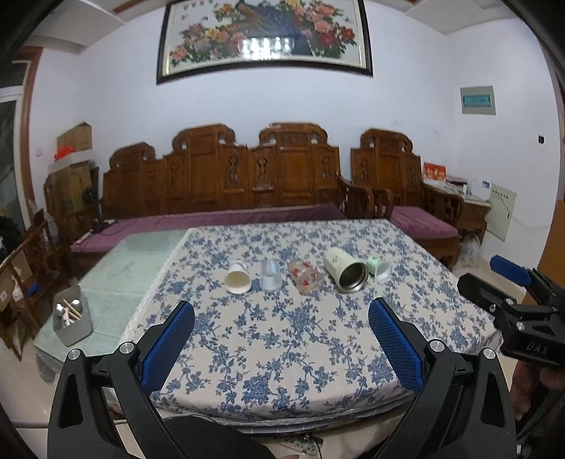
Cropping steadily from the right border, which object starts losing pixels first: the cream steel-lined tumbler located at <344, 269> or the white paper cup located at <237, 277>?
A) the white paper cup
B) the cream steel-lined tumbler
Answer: B) the cream steel-lined tumbler
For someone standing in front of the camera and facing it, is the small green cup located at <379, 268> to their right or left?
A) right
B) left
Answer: B) left
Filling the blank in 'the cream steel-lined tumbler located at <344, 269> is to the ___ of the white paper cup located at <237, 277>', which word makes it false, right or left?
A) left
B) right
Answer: A) left
